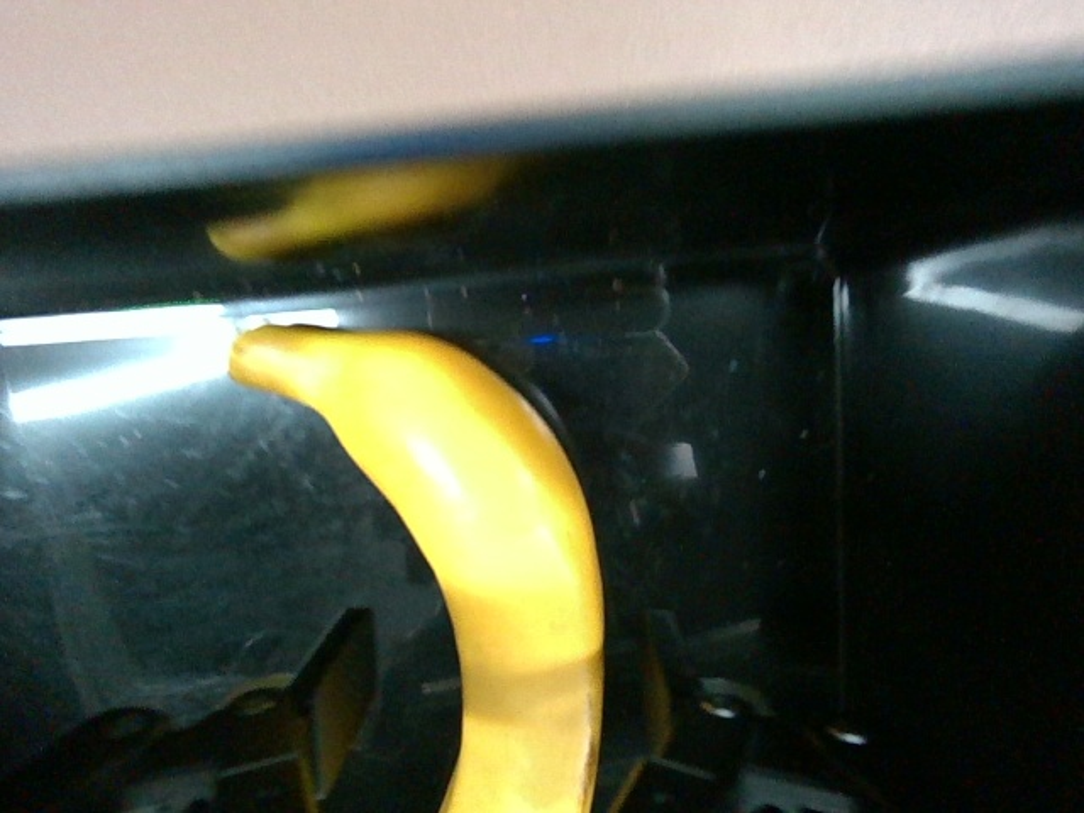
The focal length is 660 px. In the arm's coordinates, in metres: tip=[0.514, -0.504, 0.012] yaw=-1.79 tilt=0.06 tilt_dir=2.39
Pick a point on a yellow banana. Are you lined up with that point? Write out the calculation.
Yellow banana: at (359, 202)
Going straight down, the gripper lands at: (506, 661)
Error right in the picture ≈ -0.011 m
Error up in the picture ≈ 0.101 m
Picture right, in the arm's axes = (cos(yaw), sin(yaw)) = (cos(-1.79), sin(-1.79)) = (-0.217, -0.976)
Picture up, in the arm's axes = (-sin(yaw), cos(yaw)) = (0.976, -0.217)
Move = error right × picture right + error up × picture up = -0.011 × (-0.217, -0.976) + 0.101 × (0.976, -0.217) = (0.101, -0.011) m
New position = tip + move = (0.514, -0.504) + (0.101, -0.011) = (0.615, -0.515) m
Length of the move = √(0.101² + (-0.011)²) = 0.102 m
Lined up (within 0.02 m)? 0.102 ≥ 0.02, so no
